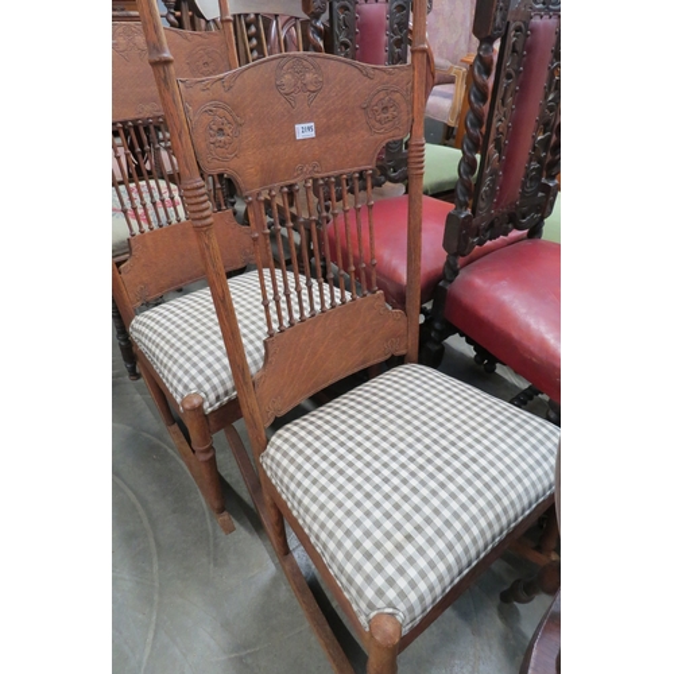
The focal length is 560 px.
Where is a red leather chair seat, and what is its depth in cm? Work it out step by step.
Location: (398, 244)
Opposite edges: (329, 240), (523, 237)
Span in pixels = √((523 − 329)² + (240 − 237)²) = 194 px
Actual span ≈ 46.0 cm
Distance = focal length × actual span / span in pixels = 560 × 46.0 / 194 = 132.8 cm
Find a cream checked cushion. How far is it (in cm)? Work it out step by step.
Location: (410, 485)
Opposite edges: (297, 518), (558, 437)
Span in pixels = √((558 − 297)² + (518 − 437)²) = 273 px
Actual span ≈ 40.5 cm
Distance = focal length × actual span / span in pixels = 560 × 40.5 / 273 = 83.1 cm
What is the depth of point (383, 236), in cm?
136.3
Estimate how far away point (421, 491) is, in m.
0.803
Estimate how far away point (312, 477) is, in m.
0.842
